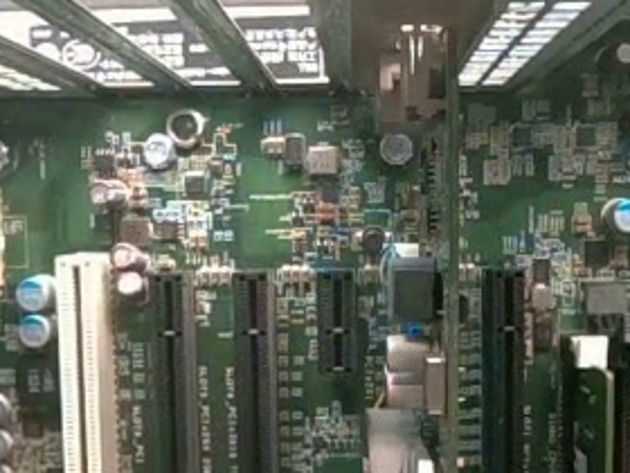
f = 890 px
The distance from the camera to the motherboard @ 208,188 comes out to 22.3 centimetres.
The camera sees pixel 343,390 at a depth of 22.2 centimetres.
Relative to the camera, pixel 1,284 sits at a depth of 22.1 centimetres.
From the lens, pixel 511,52 is about 16.5 centimetres away.
Pixel 390,237 has a depth from the camera of 22.0 centimetres.
